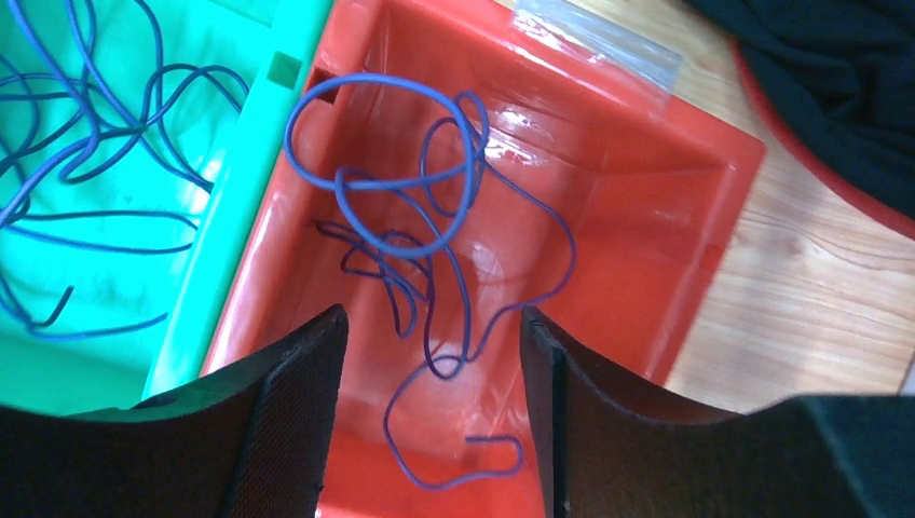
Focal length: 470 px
> Compute the lateral displacement of the green tray at pixel x=106, y=275 from the center of the fingertips. In cm, please. Just the number. Use signs: + is right.
-12.5
> Along the gripper's pointing direction, would the black garment at pixel x=828, y=49 lie beyond a 18 cm advance? (yes/no)
No
> The black garment at pixel x=828, y=49, relative to the gripper: left side or right side?
right
